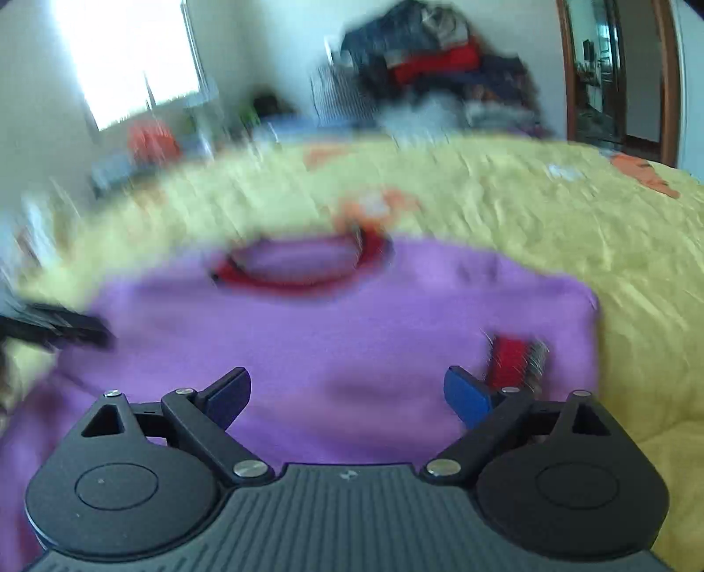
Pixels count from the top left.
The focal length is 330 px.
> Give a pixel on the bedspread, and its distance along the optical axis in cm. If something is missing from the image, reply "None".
column 572, row 211, 27 cm
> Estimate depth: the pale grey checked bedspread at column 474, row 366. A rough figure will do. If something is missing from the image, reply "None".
None
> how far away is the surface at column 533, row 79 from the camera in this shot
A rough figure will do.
154 cm
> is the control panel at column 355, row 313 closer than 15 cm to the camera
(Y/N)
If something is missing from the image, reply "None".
None
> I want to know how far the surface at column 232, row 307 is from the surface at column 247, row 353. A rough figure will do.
6 cm
